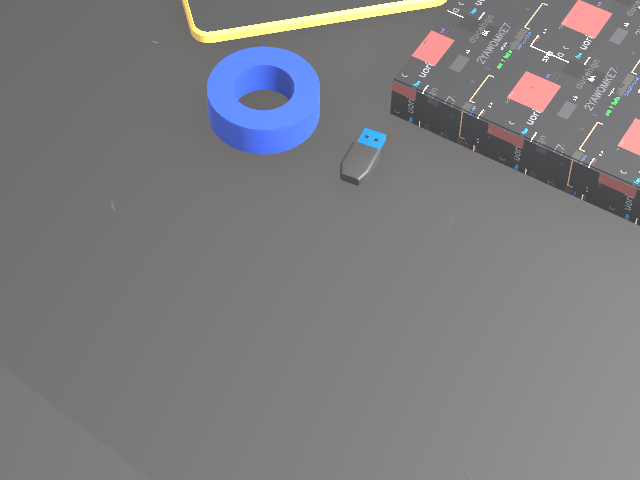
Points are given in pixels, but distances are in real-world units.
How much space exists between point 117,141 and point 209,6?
10.1cm

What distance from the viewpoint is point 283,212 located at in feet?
2.953

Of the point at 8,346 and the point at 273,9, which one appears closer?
the point at 8,346

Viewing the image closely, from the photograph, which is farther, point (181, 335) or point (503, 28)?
point (503, 28)

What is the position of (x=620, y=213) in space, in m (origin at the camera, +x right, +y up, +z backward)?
(0.150, 0.013, -0.900)

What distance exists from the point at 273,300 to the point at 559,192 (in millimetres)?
159

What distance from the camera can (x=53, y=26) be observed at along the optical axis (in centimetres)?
97.8

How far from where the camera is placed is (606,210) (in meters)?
0.904

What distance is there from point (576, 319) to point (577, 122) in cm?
10.7

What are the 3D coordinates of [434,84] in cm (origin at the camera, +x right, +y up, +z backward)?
(5.8, 7.9, -92.1)

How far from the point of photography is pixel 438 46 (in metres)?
0.937

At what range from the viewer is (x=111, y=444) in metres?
0.815

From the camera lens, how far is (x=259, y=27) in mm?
970

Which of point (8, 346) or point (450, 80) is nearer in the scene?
point (8, 346)

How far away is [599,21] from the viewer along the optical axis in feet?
3.120

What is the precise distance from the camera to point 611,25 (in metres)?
0.949

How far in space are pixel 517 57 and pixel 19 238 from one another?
271 mm
